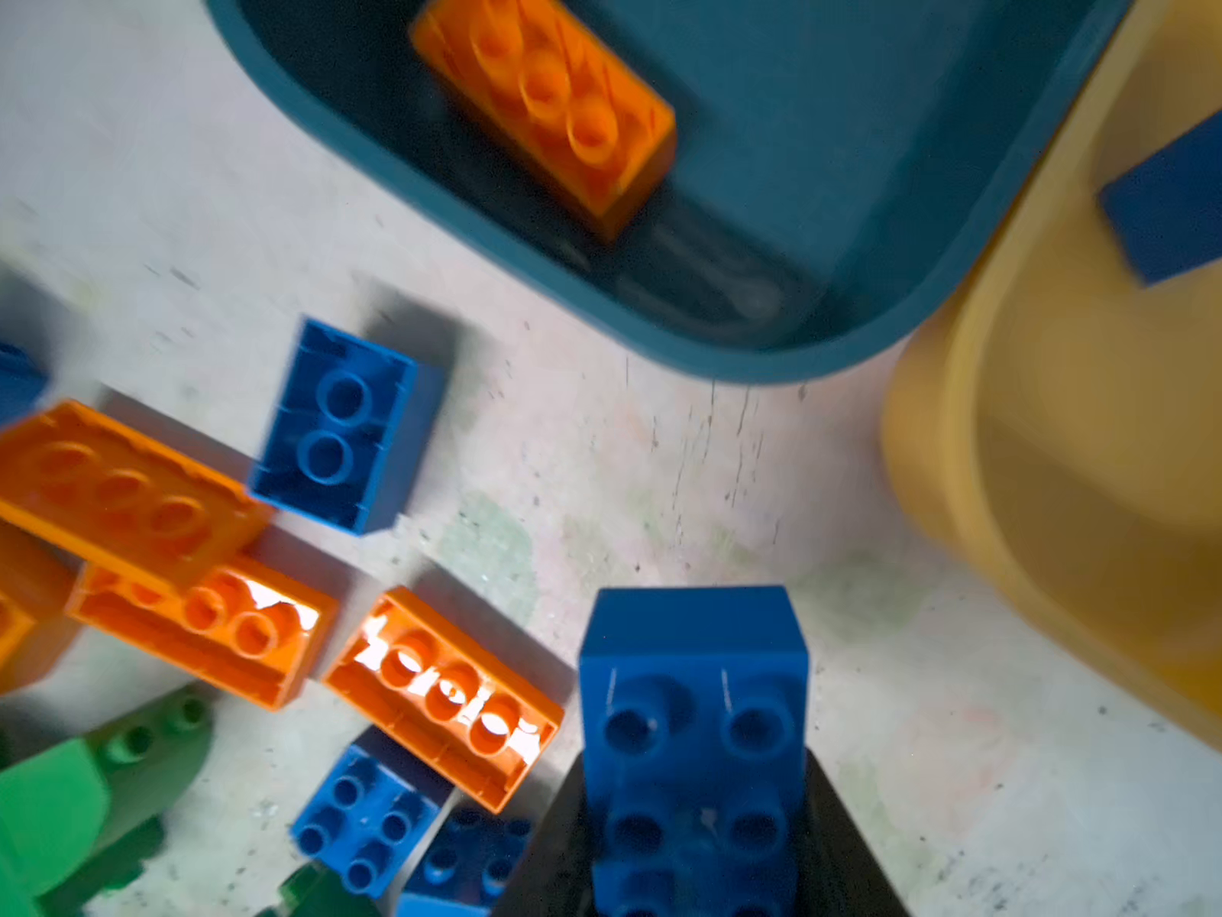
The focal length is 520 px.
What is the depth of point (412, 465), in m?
0.16
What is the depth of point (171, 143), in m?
0.15
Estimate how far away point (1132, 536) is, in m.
0.17
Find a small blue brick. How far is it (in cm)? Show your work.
Pixel: (362, 826)
Opposite edges: (324, 781), (415, 847)
Size in pixels = sqrt((415 - 324)**2 + (847 - 781)**2) = 112 px
Physical size ~ 3.1 cm
Distance = focal length * physical size / size in pixels = 520 * 3.1 / 112 = 14.4 cm
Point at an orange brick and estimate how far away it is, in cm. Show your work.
Pixel: (458, 708)
Opposite edges: (359, 632), (531, 765)
Size in pixels = sqrt((531 - 359)**2 + (765 - 632)**2) = 217 px
Physical size ~ 6.5 cm
Distance = focal length * physical size / size in pixels = 520 * 6.5 / 217 = 15.6 cm
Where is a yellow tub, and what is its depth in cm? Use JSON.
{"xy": [1151, 450], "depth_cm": 16.6}
